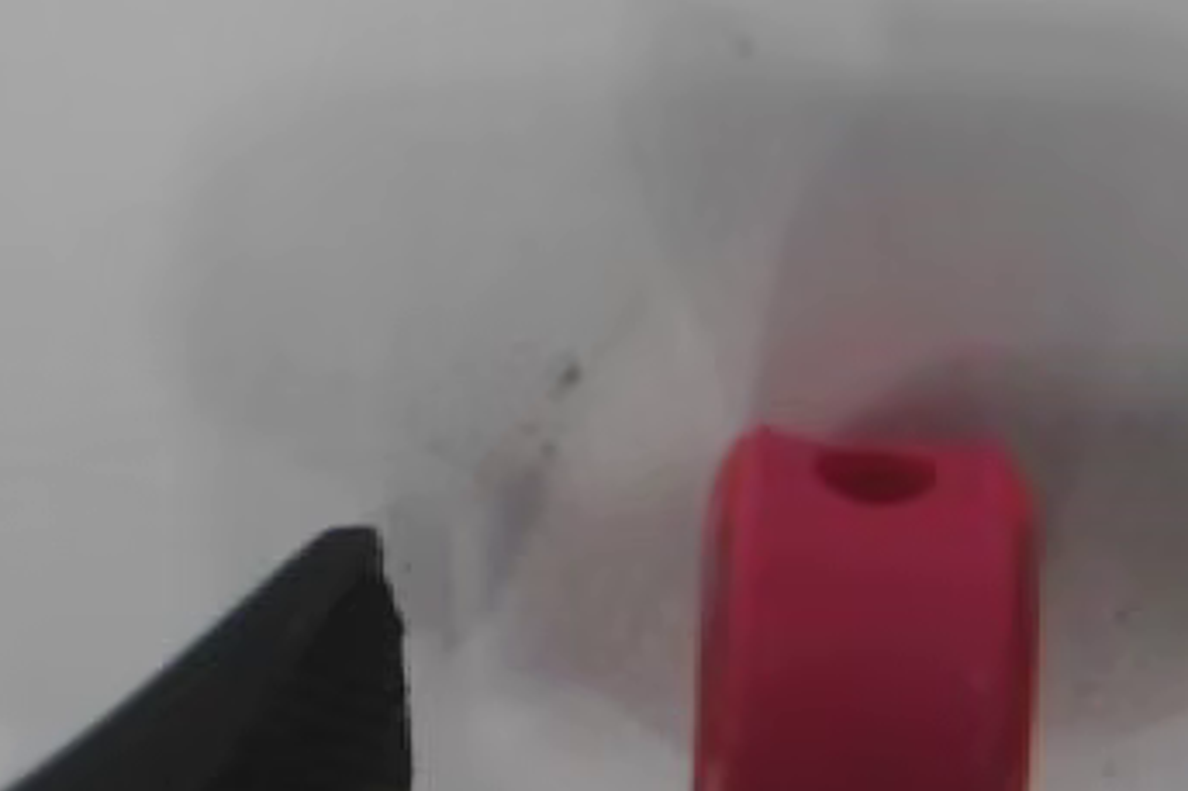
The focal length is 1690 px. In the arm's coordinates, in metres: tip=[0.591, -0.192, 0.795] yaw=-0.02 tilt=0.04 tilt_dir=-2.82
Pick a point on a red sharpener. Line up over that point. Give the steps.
Red sharpener: pixel (861, 765)
Going straight down, the gripper lands at: (816, 575)
Gap right in the picture ≈ 0.003 m
Gap up in the picture ≈ 0.005 m, ignoring height (the point only appears below the landing spot because of the viewpoint)
Picture right, in the arm's axes = (cos(yaw), sin(yaw)) = (cos(-0.02), sin(-0.02)) = (1.000, -0.020)
Picture up, in the arm's axes = (-sin(yaw), cos(yaw)) = (0.020, 1.000)
Move = gap right · picture right + gap up · picture up = 0.003 · (1.000, -0.020) + 0.005 · (0.020, 1.000) = (0.003, 0.005) m
New position = tip + move = (0.591, -0.192) + (0.003, 0.005) = (0.594, -0.187) m
Length of the move = √(0.003² + 0.005²) = 0.006 m
Already lined up (within 0.02 m)? 0.006 < 0.02, so yes
